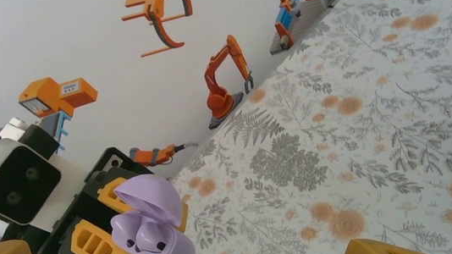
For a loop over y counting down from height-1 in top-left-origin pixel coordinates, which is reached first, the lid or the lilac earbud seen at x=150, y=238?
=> The lilac earbud.
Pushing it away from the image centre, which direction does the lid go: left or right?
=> Left.
